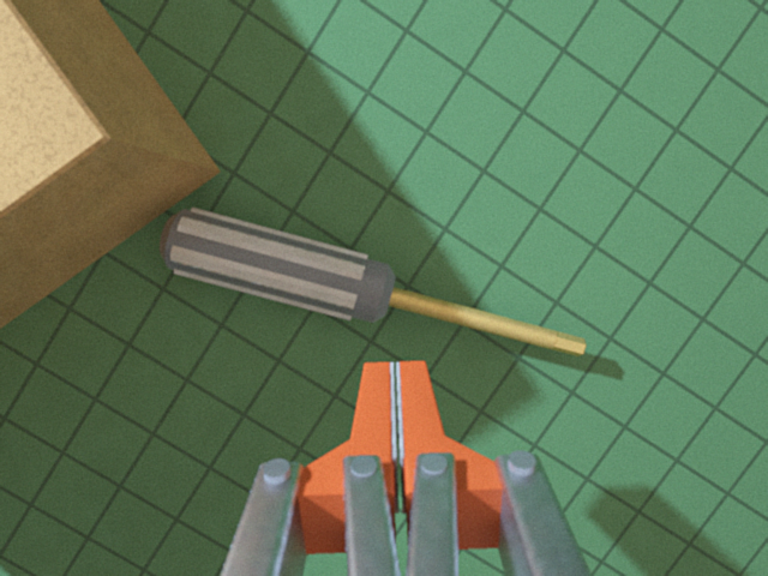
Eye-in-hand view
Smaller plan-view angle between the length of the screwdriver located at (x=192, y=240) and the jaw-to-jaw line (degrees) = 18
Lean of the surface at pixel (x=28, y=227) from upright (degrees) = 0
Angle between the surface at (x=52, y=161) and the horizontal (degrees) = 0
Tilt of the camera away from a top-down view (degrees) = 7
